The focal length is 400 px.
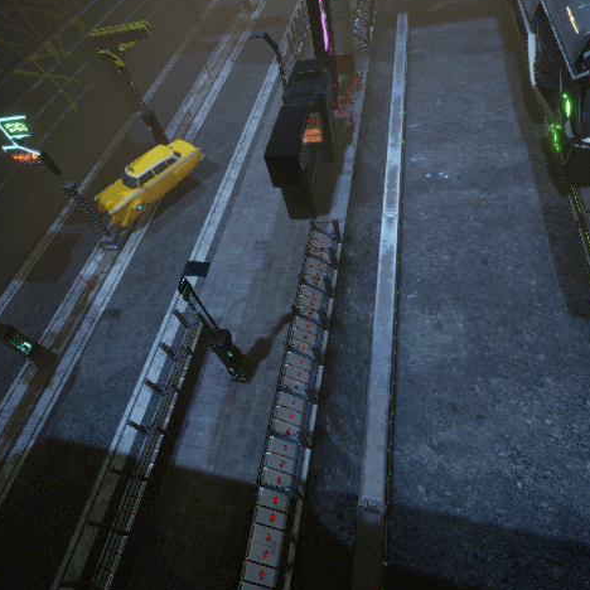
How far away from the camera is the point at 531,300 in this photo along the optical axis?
543 inches

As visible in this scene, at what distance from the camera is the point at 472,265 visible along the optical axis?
1489cm

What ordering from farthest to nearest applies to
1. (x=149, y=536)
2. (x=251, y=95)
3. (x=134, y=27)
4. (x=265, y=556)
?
(x=251, y=95), (x=134, y=27), (x=149, y=536), (x=265, y=556)

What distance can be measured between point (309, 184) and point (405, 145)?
23.2ft

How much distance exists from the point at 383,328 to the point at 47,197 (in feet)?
57.1

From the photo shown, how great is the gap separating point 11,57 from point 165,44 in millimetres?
13700

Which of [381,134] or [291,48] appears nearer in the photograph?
[381,134]

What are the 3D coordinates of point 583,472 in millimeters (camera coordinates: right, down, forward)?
(7118, 4322, 11158)

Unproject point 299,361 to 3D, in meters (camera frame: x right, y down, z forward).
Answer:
(0.08, 1.90, 12.28)

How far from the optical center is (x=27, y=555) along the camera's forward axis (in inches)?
443

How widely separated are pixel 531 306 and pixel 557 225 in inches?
149

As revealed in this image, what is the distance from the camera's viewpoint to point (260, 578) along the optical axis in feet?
31.8

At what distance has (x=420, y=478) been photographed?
38.3ft

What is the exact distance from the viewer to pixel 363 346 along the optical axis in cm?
1385

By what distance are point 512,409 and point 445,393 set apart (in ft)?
5.64

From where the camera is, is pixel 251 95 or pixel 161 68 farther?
pixel 161 68

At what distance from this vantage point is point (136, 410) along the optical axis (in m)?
13.0

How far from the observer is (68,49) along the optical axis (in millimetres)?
19092

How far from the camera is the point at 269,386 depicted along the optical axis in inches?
497

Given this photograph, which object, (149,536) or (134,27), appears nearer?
(149,536)

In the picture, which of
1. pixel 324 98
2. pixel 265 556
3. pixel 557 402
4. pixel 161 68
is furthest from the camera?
pixel 161 68

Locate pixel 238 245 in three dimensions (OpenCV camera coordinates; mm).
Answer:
(-2308, -2064, 16041)

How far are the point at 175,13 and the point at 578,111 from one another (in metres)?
28.2
